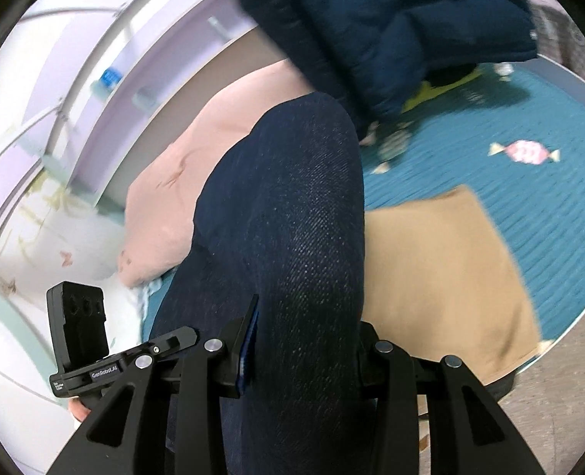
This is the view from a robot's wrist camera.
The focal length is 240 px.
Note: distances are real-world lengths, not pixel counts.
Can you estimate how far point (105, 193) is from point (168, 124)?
~660 millimetres
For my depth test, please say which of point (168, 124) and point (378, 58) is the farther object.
point (168, 124)
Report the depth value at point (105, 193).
~1086 millimetres
